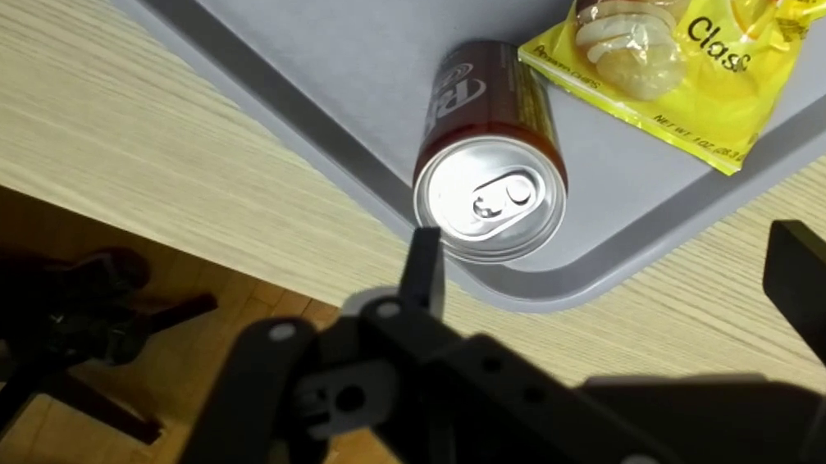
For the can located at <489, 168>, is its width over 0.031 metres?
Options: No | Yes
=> Yes
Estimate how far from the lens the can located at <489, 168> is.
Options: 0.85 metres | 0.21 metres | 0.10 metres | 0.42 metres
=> 0.21 metres
